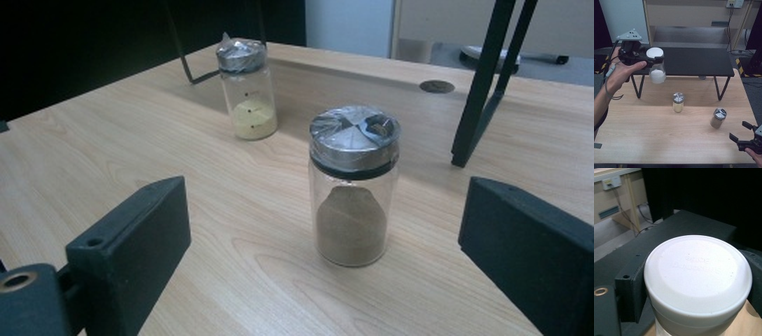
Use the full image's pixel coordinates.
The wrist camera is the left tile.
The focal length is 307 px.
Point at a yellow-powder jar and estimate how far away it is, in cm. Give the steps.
Pixel: (247, 87)
Edges: (238, 39), (256, 139)
Span in the image = √((256 − 238)² + (139 − 39)²) = 102 px
True span ≈ 13.0 cm
Depth = focal length × true span / span in the image = 307 × 13.0 / 102 = 39.1 cm
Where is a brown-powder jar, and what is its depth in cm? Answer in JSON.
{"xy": [355, 185], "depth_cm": 19.8}
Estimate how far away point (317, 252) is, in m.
0.269
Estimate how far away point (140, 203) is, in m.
0.074
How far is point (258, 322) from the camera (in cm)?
22.4
